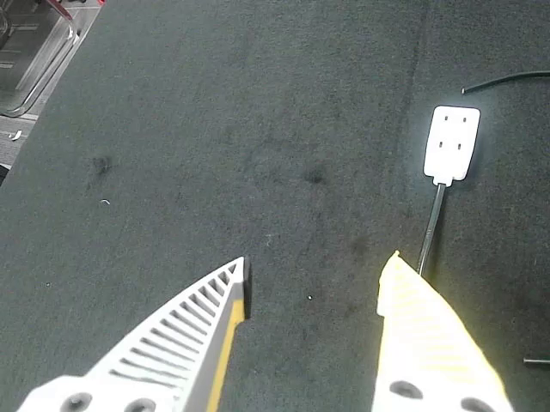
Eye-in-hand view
From the lens, the white outlet socket seen at column 452, row 142 is about 26.9 centimetres away.
The surface at column 25, row 215 appears at a camera distance of 38.9 centimetres.
The Euclidean distance from the white outlet socket seen at column 452, row 142 to the surface at column 290, row 44 measures 18.1 centimetres.
From the lens, the surface at column 419, row 168 is about 28.9 centimetres away.
The distance from the camera to the surface at column 445, row 227 comes out to 26.9 centimetres.
The surface at column 369, row 96 is more remote from the camera than the surface at column 444, row 110 by 4.2 centimetres.
